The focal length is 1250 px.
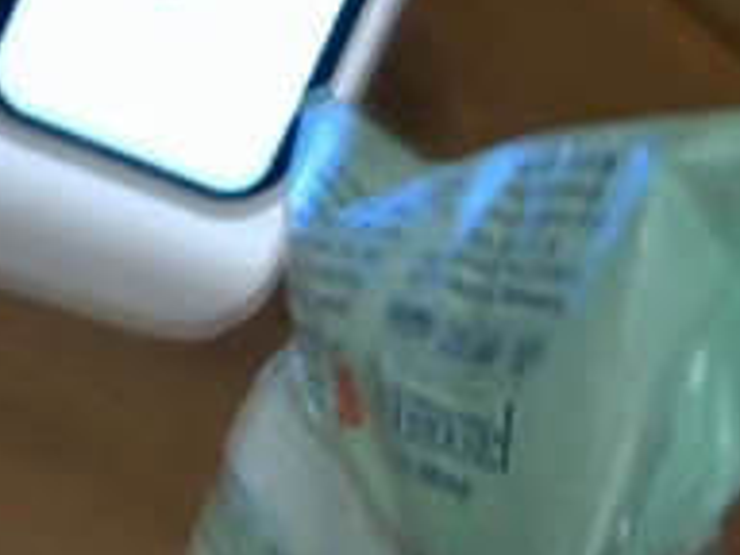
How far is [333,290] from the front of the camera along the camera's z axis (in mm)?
118

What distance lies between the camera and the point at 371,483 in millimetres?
112

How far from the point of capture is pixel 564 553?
8.5cm

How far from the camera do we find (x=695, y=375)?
9.0 cm

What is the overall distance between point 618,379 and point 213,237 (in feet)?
0.66

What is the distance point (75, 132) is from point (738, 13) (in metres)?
0.24

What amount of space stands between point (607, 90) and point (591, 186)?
31.3 cm

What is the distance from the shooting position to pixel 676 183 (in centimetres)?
9.3

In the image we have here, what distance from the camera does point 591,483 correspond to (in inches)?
3.39

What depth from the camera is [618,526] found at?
0.281 feet

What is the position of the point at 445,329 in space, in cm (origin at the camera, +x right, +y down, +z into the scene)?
(0.6, 0.4, 10.2)

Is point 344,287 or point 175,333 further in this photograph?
point 175,333

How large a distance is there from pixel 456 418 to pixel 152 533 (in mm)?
253

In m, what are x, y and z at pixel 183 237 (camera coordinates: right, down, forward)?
(-0.040, -0.009, 0.279)

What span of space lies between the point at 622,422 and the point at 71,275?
0.23 m

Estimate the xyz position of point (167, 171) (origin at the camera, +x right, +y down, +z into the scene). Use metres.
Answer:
(-0.042, -0.023, 0.274)

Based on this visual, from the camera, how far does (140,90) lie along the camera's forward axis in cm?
26.8

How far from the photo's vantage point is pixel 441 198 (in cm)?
11.2
